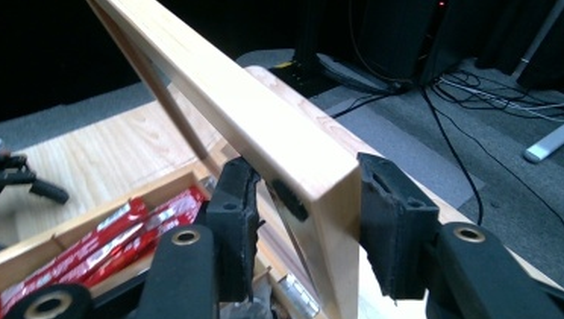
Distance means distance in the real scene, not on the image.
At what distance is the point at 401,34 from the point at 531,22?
755 mm

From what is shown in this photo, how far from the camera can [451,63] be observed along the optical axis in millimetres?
1744

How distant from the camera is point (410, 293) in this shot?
7.7 cm

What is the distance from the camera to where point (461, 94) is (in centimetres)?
171.8

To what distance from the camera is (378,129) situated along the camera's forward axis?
150.2 centimetres

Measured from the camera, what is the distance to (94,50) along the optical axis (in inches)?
50.76

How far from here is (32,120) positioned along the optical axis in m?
1.33

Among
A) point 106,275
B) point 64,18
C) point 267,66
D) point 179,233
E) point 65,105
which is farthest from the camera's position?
point 267,66

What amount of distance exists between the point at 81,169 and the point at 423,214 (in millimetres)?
480

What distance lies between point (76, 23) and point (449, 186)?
1539 mm

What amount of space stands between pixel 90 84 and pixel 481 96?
187.2cm

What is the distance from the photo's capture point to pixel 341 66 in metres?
1.71

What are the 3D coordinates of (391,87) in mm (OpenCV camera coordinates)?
(556, -365, 1668)

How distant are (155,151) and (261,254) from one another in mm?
264

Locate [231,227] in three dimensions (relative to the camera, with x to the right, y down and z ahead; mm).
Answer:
(-11, 14, 71)

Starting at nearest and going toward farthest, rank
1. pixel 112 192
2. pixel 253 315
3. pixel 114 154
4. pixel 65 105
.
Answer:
pixel 253 315
pixel 112 192
pixel 114 154
pixel 65 105

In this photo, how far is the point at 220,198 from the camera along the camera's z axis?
75mm

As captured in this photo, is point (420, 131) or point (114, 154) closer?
point (114, 154)

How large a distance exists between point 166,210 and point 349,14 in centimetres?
144.8

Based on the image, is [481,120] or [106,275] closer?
[106,275]

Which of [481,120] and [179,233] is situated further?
[481,120]

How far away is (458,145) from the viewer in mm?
1450

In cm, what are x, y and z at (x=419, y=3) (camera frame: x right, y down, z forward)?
(57.1, -64.7, 136.4)
